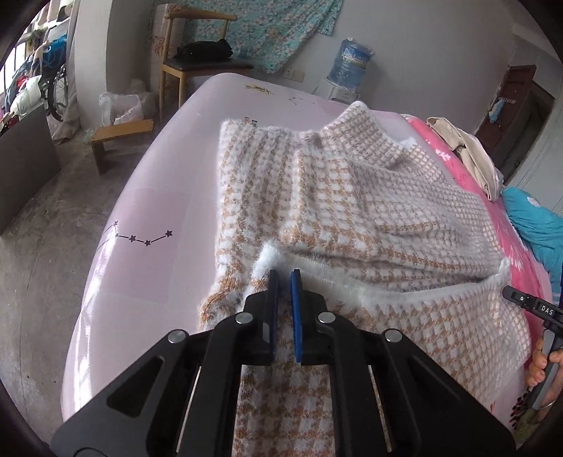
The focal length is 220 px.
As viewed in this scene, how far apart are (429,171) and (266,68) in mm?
1501

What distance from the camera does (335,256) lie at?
146 millimetres

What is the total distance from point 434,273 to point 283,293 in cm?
14.4

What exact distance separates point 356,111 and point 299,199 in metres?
0.229

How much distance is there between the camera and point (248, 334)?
0.073m

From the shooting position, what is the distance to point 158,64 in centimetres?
94.2

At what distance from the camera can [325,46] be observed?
4.020ft

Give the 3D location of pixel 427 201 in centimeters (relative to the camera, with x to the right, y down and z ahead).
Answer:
(18.0, -2.7, 22.3)

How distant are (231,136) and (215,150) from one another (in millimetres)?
38

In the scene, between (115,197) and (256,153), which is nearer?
(256,153)

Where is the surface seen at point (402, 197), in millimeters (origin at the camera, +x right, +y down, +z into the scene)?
(136, -30, 216)

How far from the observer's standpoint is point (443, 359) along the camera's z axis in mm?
109

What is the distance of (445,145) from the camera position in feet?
1.583

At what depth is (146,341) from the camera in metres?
0.098

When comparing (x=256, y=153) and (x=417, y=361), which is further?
(x=256, y=153)

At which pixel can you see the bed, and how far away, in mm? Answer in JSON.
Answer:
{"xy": [155, 183], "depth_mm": 173}

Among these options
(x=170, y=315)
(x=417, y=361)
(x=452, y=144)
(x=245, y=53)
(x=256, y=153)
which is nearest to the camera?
(x=417, y=361)

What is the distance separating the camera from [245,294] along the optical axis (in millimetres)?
112
